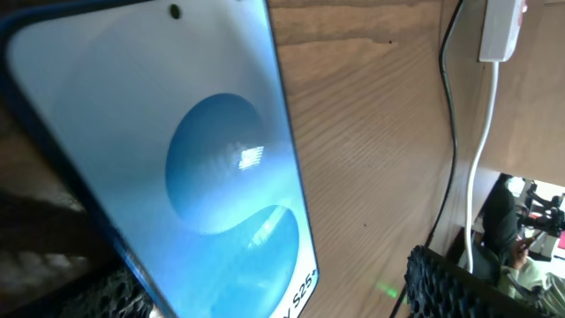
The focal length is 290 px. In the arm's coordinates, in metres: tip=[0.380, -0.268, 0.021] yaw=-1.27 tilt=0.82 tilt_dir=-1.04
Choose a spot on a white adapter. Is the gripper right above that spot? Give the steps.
White adapter: pixel (499, 20)
Spot straight below the gripper: (223, 224)
Gap right in the image ~ 0.328 m
Gap up in the image ~ 0.115 m
Image right, in the arm's axes = (cos(yaw), sin(yaw)) = (cos(-1.27), sin(-1.27)) = (0.296, -0.955)
Image up, in the arm's axes = (-sin(yaw), cos(yaw)) = (0.955, 0.296)
Move = gap right * image right + gap up * image up = 0.328 * (0.296, -0.955) + 0.115 * (0.955, 0.296) = (0.207, -0.279) m
New position = tip + move = (0.380, -0.268) + (0.207, -0.279) = (0.587, -0.547) m
Length of the move = sqrt(0.207**2 + (-0.279)**2) = 0.347 m
Lined up (within 0.02 m)? 0.347 >= 0.02, so no
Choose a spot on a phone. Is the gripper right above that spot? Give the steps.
Phone: pixel (142, 83)
Spot straight below the gripper: (223, 224)
Gap right in the image ~ -0.030 m
Gap up in the image ~ 0.056 m
Image right, in the arm's axes = (cos(yaw), sin(yaw)) = (cos(-1.27), sin(-1.27)) = (0.296, -0.955)
Image up, in the arm's axes = (-sin(yaw), cos(yaw)) = (0.955, 0.296)
Move = gap right * image right + gap up * image up = -0.030 * (0.296, -0.955) + 0.056 * (0.955, 0.296) = (0.045, 0.045) m
New position = tip + move = (0.380, -0.268) + (0.045, 0.045) = (0.425, -0.223) m
Length of the move = sqrt(0.045**2 + 0.045**2) = 0.064 m
Lined up (within 0.02 m)? 0.064 >= 0.02, so no
